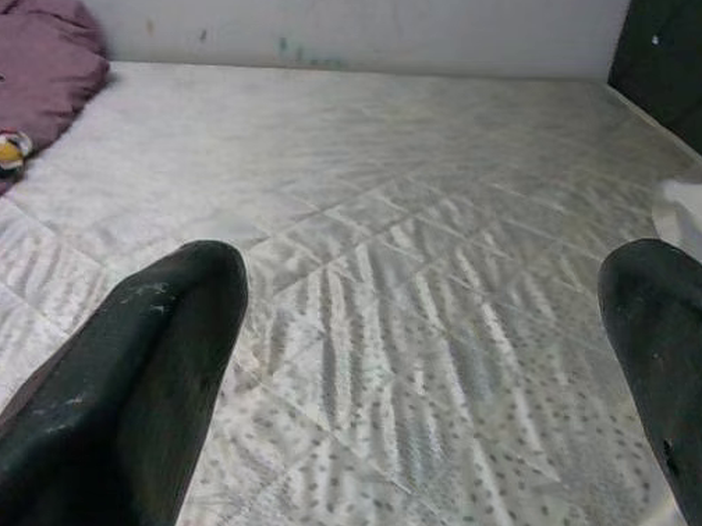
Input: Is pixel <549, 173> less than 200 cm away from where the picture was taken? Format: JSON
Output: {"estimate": true}
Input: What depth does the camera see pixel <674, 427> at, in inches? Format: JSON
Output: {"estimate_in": 3.0}
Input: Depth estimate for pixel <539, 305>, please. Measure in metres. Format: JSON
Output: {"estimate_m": 0.703}
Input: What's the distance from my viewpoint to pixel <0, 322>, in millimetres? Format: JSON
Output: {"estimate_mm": 643}
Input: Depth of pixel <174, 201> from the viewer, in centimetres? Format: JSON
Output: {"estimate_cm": 85.1}
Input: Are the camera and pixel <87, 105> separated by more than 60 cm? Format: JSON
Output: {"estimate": true}
